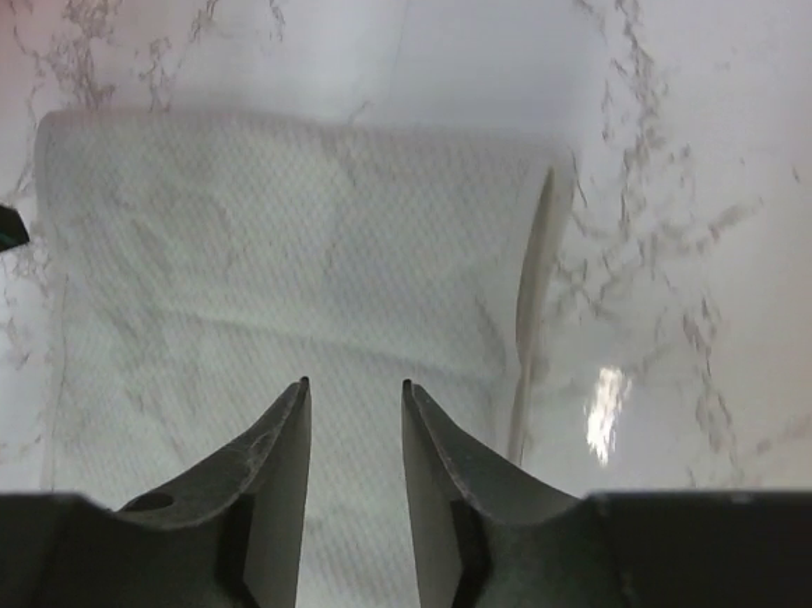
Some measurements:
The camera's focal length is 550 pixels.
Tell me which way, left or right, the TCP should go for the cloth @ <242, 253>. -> Confirmed: left.
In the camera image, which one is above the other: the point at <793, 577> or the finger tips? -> The finger tips appear above the point at <793, 577> in the camera image.
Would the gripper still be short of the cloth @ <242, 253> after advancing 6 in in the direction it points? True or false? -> false
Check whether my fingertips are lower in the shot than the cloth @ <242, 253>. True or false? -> True.
